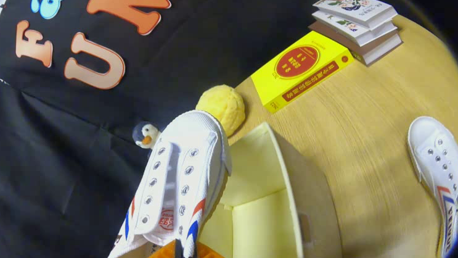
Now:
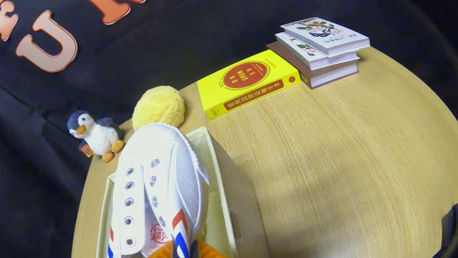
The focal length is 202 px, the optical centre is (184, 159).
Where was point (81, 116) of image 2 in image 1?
[144, 128]
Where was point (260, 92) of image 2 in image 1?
[316, 78]
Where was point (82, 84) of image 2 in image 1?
[139, 95]
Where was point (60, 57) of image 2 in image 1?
[110, 74]
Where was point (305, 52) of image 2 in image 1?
[347, 28]
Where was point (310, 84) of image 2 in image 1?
[365, 62]
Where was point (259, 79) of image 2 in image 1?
[312, 64]
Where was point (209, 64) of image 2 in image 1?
[260, 56]
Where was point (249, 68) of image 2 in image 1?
[299, 53]
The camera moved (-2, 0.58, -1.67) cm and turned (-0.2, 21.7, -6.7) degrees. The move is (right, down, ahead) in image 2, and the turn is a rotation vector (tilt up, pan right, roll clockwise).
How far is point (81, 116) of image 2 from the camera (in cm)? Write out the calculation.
Same point in image 1: (144, 128)
Lens distortion: too large to triangulate
Estimated depth ~ 62.0 cm
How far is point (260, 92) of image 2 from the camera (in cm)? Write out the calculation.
Same point in image 1: (316, 78)
Lens distortion: too large to triangulate
Estimated depth ~ 46.2 cm
